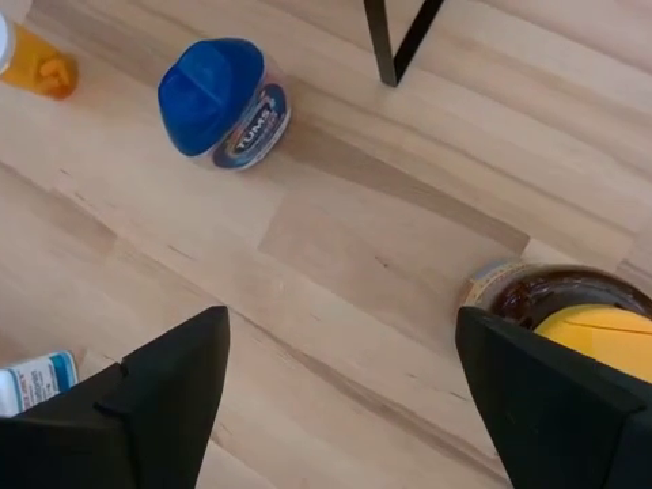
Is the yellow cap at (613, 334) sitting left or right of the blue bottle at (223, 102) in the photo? right
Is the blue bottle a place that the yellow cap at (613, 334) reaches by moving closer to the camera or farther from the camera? farther
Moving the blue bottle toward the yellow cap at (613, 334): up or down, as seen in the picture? down
